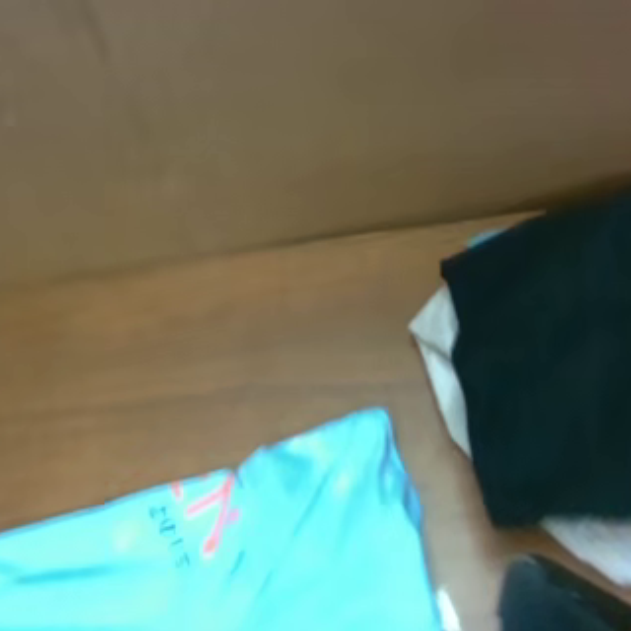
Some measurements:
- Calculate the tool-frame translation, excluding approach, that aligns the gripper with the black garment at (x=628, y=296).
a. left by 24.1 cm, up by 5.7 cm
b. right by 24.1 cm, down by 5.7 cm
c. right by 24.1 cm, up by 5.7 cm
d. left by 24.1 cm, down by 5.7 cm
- b. right by 24.1 cm, down by 5.7 cm
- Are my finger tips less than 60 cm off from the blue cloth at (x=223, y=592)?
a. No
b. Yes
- b. Yes
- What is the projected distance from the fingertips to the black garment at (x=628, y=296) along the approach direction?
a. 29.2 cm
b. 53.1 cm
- a. 29.2 cm
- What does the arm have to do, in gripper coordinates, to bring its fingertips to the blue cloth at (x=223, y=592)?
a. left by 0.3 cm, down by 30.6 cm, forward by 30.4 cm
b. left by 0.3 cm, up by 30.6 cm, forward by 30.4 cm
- a. left by 0.3 cm, down by 30.6 cm, forward by 30.4 cm
